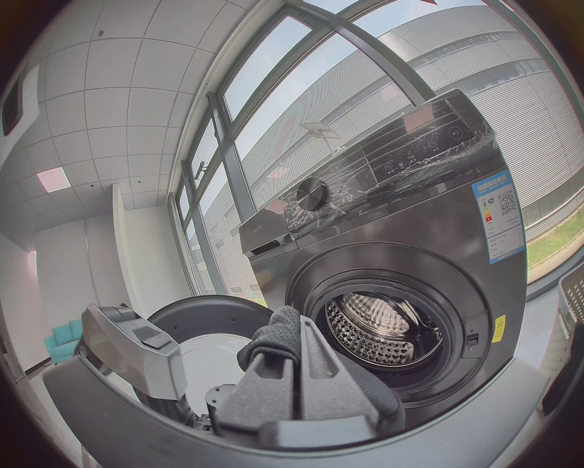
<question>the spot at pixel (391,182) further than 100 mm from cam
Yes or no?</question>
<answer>Yes</answer>
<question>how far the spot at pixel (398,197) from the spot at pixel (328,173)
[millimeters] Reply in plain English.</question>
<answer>My estimate is 118 mm.</answer>
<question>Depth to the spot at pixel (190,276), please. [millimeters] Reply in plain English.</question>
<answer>About 2937 mm from the camera.</answer>
